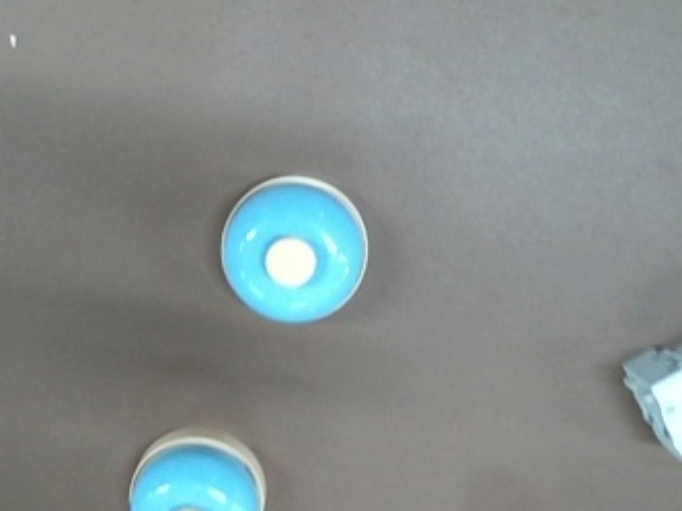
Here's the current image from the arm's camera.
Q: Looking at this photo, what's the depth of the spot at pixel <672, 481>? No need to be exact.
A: 37cm
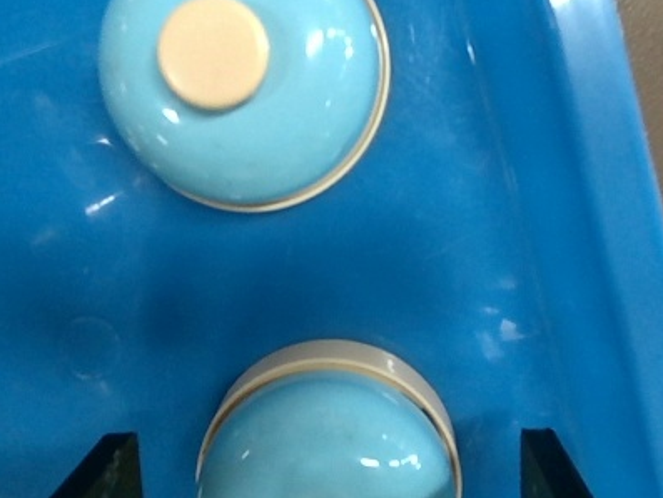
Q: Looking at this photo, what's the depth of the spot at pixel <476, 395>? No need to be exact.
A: 17cm
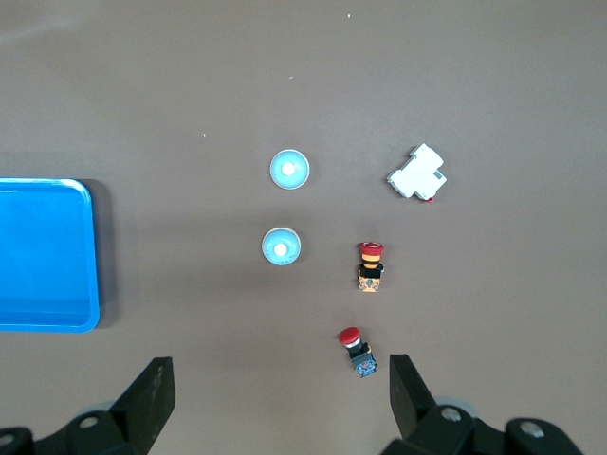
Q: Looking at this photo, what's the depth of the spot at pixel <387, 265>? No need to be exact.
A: 62cm
